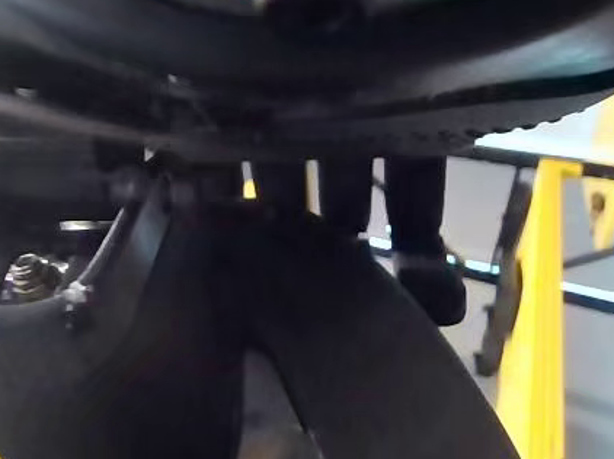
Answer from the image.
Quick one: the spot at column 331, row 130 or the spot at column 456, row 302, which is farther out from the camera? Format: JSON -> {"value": "spot at column 456, row 302"}
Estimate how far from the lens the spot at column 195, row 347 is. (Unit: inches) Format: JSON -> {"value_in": 2.5}
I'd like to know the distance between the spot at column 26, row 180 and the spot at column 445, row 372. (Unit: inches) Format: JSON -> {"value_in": 2.7}
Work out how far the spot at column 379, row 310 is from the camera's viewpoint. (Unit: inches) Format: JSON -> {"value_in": 2.9}
